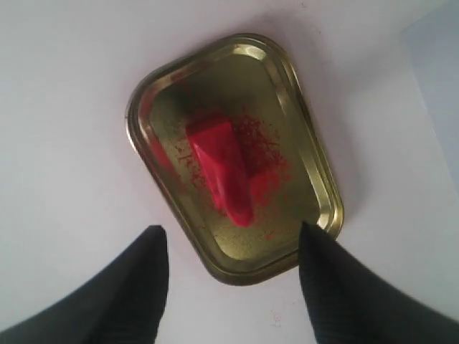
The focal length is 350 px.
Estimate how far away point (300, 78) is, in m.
0.18
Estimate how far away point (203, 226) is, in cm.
19.4
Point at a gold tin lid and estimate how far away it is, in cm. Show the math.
Position in the image: (300, 136)
Edge pixels: (165, 198), (313, 124)
Apparent size = √((313 - 165)² + (198 - 124)²) = 165 px
True size ≈ 8.5 cm
Depth = focal length × true size / apparent size = 350 × 8.5 / 165 = 18.0 cm
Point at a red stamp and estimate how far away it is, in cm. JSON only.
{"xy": [220, 170], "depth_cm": 14.7}
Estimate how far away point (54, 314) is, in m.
0.07
